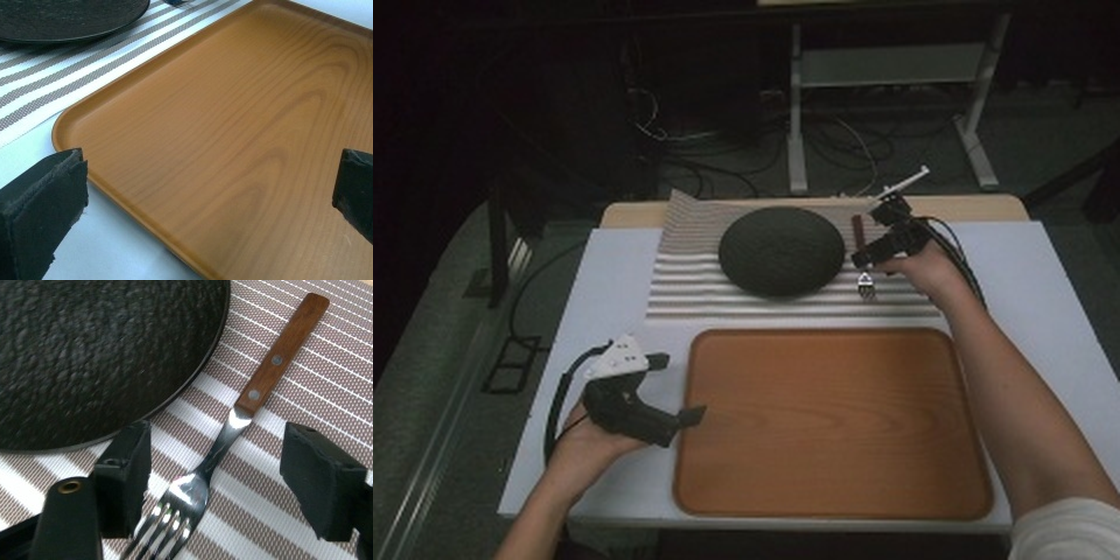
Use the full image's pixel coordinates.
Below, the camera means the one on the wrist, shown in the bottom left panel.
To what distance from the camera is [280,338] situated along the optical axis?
0.155 meters

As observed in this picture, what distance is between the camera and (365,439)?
14.4cm

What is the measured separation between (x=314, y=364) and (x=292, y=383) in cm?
2.0

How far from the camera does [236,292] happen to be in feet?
0.594

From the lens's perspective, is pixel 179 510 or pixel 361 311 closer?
pixel 179 510

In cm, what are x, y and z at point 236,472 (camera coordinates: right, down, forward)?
(2.8, 3.0, 14.4)

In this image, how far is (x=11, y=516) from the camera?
0.477 ft

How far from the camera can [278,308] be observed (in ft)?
0.575

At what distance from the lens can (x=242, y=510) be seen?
13.8 centimetres

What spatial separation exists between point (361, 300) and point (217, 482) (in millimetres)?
168

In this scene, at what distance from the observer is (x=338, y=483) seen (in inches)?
2.66

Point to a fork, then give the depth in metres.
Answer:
(219, 449), 0.147 metres

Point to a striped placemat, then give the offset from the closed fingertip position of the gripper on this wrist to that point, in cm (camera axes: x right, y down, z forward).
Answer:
(352, 367), offset (9.4, -3.9, 4.5)

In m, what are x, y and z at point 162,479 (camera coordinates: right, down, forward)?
(-0.014, 0.034, 0.146)

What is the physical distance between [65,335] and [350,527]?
18.3cm

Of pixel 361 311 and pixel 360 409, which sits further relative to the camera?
pixel 361 311

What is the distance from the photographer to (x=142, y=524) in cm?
13.9

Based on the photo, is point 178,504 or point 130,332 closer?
point 178,504

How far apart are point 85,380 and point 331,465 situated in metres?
0.138
